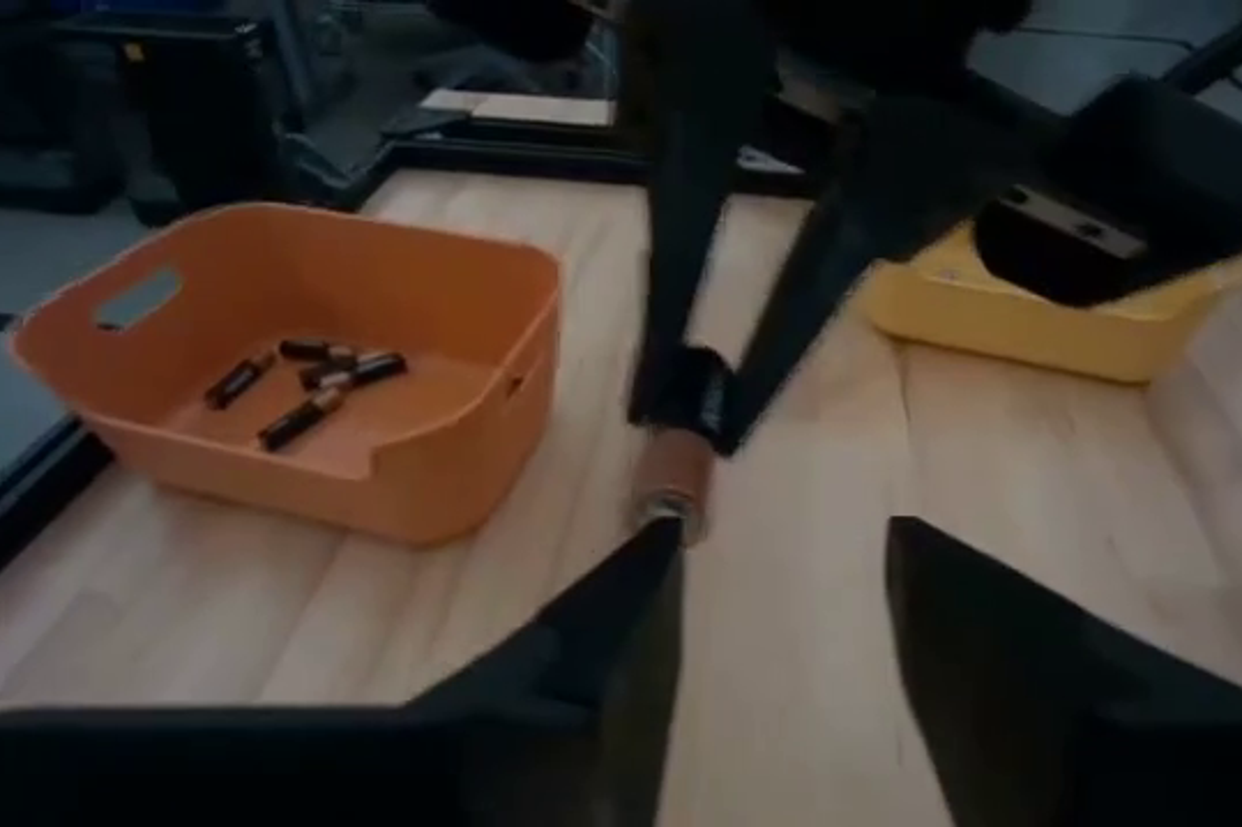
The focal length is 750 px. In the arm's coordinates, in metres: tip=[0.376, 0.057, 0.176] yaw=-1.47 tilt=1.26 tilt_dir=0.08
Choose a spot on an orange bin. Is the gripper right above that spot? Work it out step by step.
Orange bin: at (399, 471)
Spot straight below the gripper: below the image
Offset right in the image ~ -0.120 m
Offset up in the image ~ 0.132 m
Image right, in the arm's axes = (cos(yaw), sin(yaw)) = (cos(-1.47), sin(-1.47)) = (0.101, -0.995)
Image up, in the arm's axes = (-sin(yaw), cos(yaw)) = (0.995, 0.101)
Move = offset right * image right + offset up * image up = -0.120 * (0.101, -0.995) + 0.132 * (0.995, 0.101) = (0.119, 0.133) m
New position = tip + move = (0.376, 0.057) + (0.119, 0.133) = (0.495, 0.190) m
Distance to move = sqrt(0.119**2 + 0.133**2) = 0.178 m
Lined up (within 0.02 m)? 0.178 >= 0.02, so no
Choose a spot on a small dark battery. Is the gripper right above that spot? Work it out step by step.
Small dark battery: at (247, 372)
Spot straight below the gripper: below the image
Offset right in the image ~ -0.247 m
Offset up in the image ~ 0.249 m
Image right, in the arm's axes = (cos(yaw), sin(yaw)) = (cos(-1.47), sin(-1.47)) = (0.101, -0.995)
Image up, in the arm's axes = (-sin(yaw), cos(yaw)) = (0.995, 0.101)
Move = offset right * image right + offset up * image up = -0.247 * (0.101, -0.995) + 0.249 * (0.995, 0.101) = (0.223, 0.271) m
New position = tip + move = (0.376, 0.057) + (0.223, 0.271) = (0.599, 0.328) m
Distance to move = sqrt(0.223**2 + 0.271**2) = 0.351 m
Lined up (within 0.02 m)? 0.351 >= 0.02, so no
